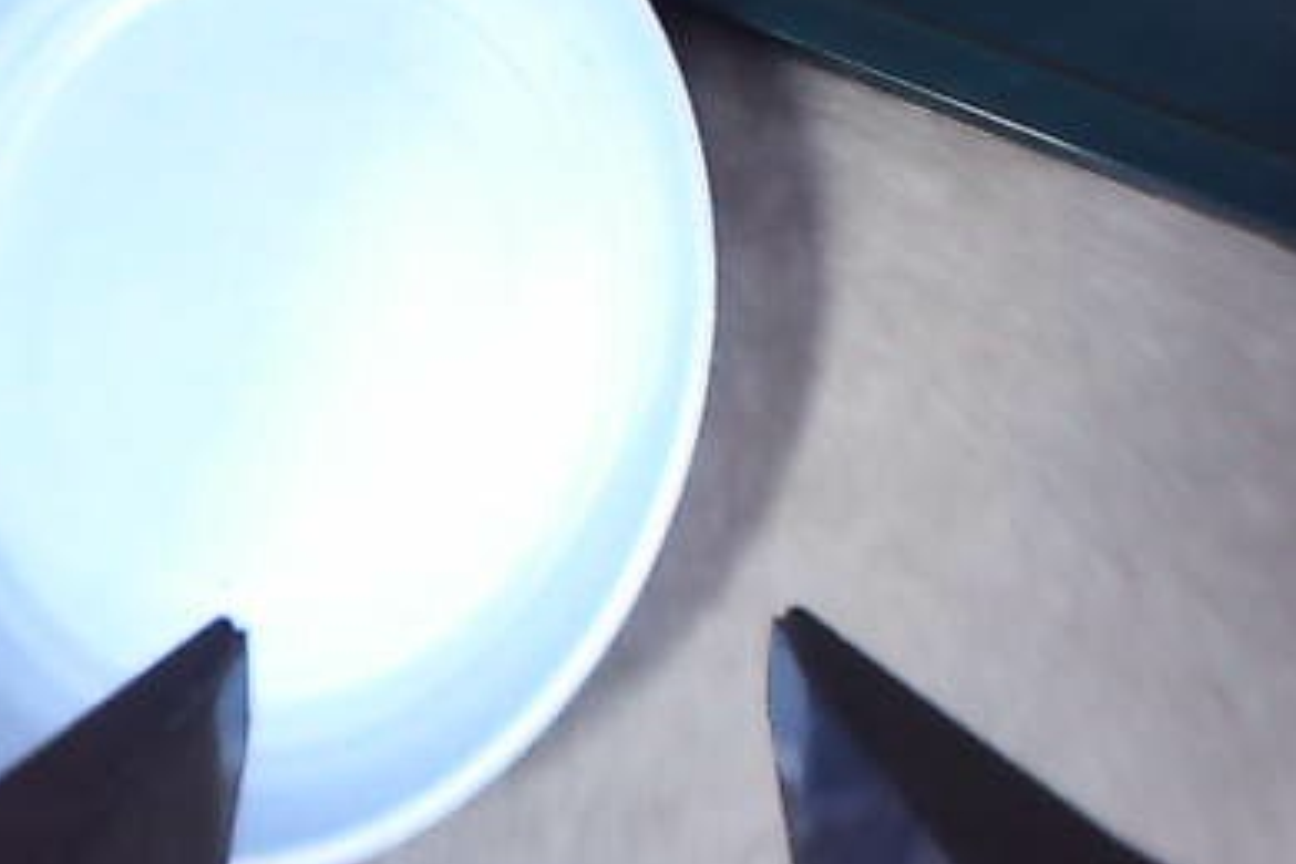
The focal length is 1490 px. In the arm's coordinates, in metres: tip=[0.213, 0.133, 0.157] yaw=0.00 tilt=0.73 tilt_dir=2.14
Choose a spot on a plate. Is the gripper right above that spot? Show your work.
Plate: pixel (244, 274)
Where the gripper would land: (863, 662)
Gap right in the image ≈ -0.117 m
Gap up in the image ≈ 0.073 m
Image right, in the arm's axes = (cos(yaw), sin(yaw)) = (cos(0.00), sin(0.00)) = (1.000, 0.000)
Image up, in the arm's axes = (-sin(yaw), cos(yaw)) = (0.000, 1.000)
Move = gap right × image right + gap up × image up = -0.117 × (1.000, 0.000) + 0.073 × (0.000, 1.000) = (-0.117, 0.073) m
Goal = tip + move = (0.213, 0.133) + (-0.117, 0.073) = (0.096, 0.206) m
Length of the move = √((-0.117)² + 0.073²) = 0.138 m
Lined up (within 0.02 m)? 0.138 ≥ 0.02, so no
